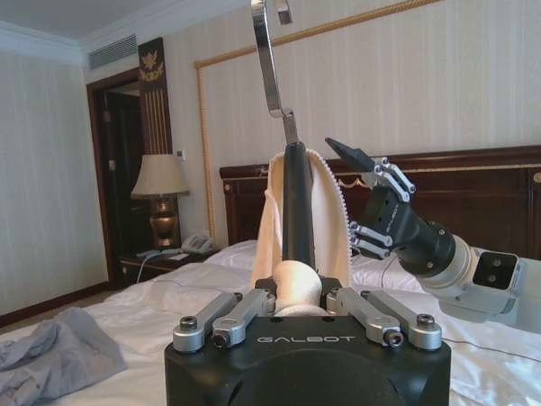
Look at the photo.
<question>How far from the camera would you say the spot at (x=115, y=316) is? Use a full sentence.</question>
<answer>The camera's distance to the spot at (x=115, y=316) comes out to 1.51 m.</answer>
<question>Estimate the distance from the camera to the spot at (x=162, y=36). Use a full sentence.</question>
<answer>The distance from the camera to the spot at (x=162, y=36) is 2.86 m.</answer>
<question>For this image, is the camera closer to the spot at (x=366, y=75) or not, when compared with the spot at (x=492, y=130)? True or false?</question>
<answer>False.</answer>
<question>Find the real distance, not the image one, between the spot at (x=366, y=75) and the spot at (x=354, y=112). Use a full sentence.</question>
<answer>The actual distance between the spot at (x=366, y=75) and the spot at (x=354, y=112) is close to 0.21 m.</answer>
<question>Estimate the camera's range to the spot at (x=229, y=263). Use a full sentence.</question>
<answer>The picture puts the spot at (x=229, y=263) at a depth of 2.13 m.</answer>
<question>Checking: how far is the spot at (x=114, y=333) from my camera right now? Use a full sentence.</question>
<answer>From where the picture was taken, the spot at (x=114, y=333) is about 1.33 m away.</answer>
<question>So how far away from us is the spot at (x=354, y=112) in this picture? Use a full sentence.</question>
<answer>The spot at (x=354, y=112) has a depth from the camera of 2.07 m.</answer>
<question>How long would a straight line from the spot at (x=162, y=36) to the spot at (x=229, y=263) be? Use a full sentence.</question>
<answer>distance from the spot at (x=162, y=36) to the spot at (x=229, y=263) is roughly 1.96 m</answer>
